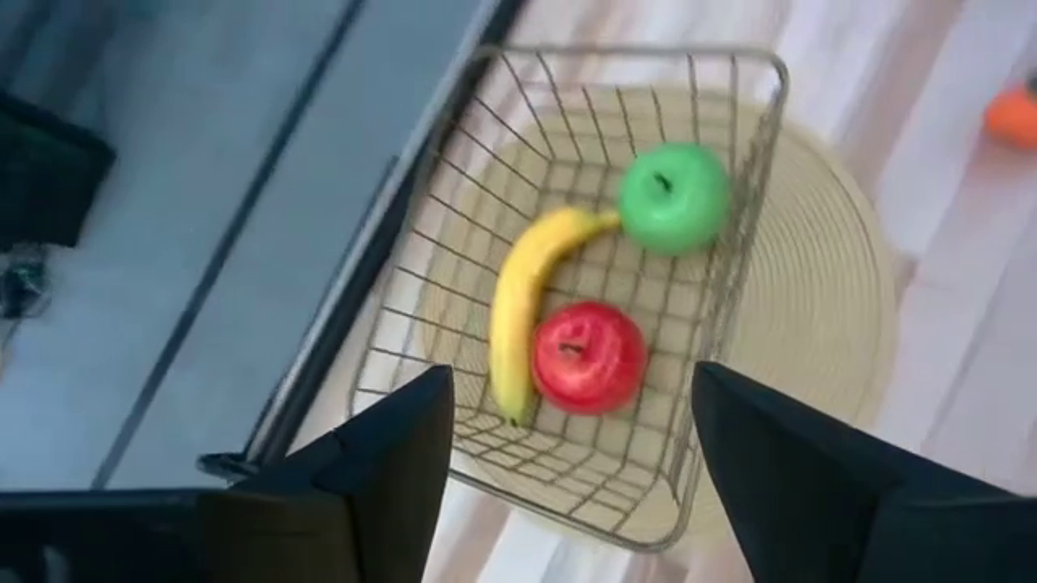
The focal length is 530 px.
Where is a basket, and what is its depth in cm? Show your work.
Pixel: (548, 135)
Edge pixels: (510, 500), (615, 47)
Size in pixels = sqrt((615 - 510)**2 + (500 - 47)**2) = 465 px
Actual size ~ 40.8 cm
Depth = focal length * actual size / size in pixels = 530 * 40.8 / 465 = 46.5 cm
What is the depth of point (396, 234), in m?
0.526
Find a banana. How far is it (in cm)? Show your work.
Pixel: (563, 229)
Edge pixels: (491, 391), (577, 210)
Size in pixels = sqrt((577 - 491)**2 + (391 - 210)**2) = 200 px
Actual size ~ 16.0 cm
Depth = focal length * actual size / size in pixels = 530 * 16.0 / 200 = 42.4 cm
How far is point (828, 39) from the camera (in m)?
0.413
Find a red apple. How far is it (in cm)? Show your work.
Pixel: (588, 342)
Edge pixels: (532, 357), (645, 357)
Size in pixels = 645 - 532 = 113 px
Actual size ~ 7.7 cm
Depth = focal length * actual size / size in pixels = 530 * 7.7 / 113 = 36.1 cm
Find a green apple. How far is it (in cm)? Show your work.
Pixel: (674, 187)
Edge pixels: (619, 200), (729, 200)
Size in pixels = 729 - 619 = 110 px
Actual size ~ 7.5 cm
Depth = focal length * actual size / size in pixels = 530 * 7.5 / 110 = 36.1 cm
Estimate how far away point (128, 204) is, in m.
2.237
